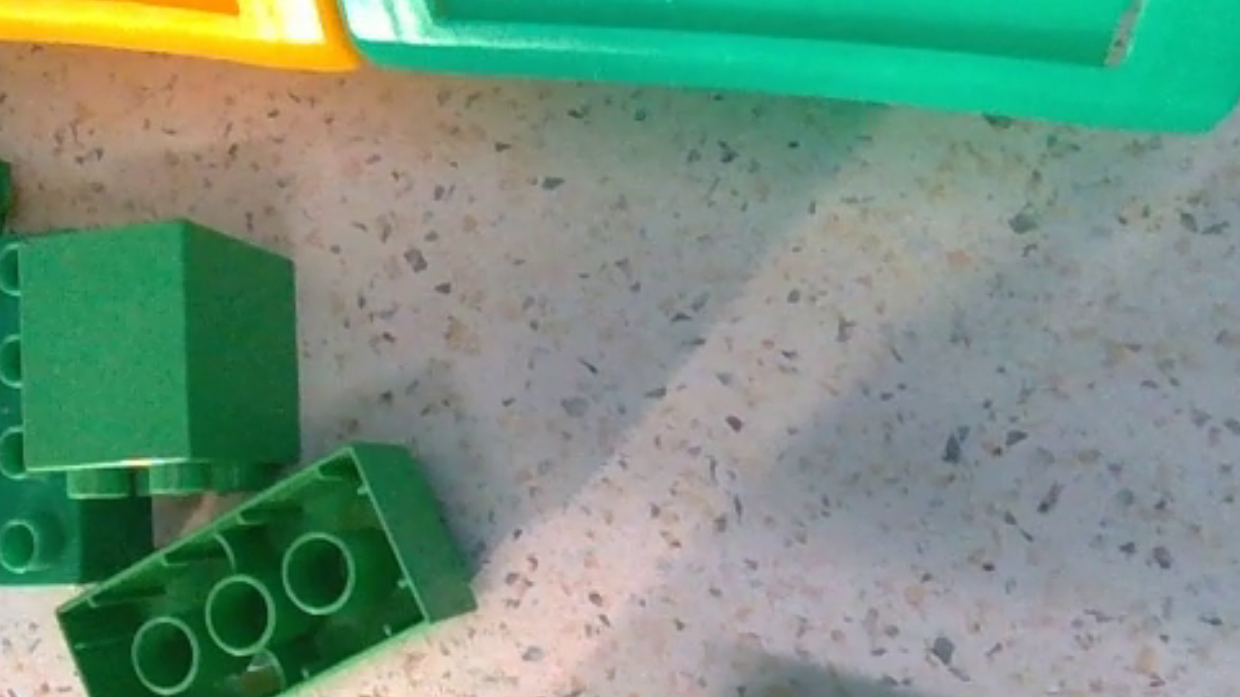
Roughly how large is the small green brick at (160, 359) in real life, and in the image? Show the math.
Actual size ≈ 4.2 cm
Opposite edges: (155, 225), (165, 492)
Size in the image = √((165 - 155)² + (492 - 225)²) = 267 px
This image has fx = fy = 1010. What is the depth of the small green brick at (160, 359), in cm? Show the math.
Distance from the camera = focal length · actual size / size in the image = 1010 · 4.2 / 267 = 15.9 cm
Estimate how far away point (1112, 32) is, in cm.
12.1
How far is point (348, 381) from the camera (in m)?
0.183
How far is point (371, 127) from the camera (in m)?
0.184
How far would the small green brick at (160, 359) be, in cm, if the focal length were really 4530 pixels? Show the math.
Distance from the camera = focal length · actual size / size in the image = 4530 · 4.2 / 267 = 71.3 cm
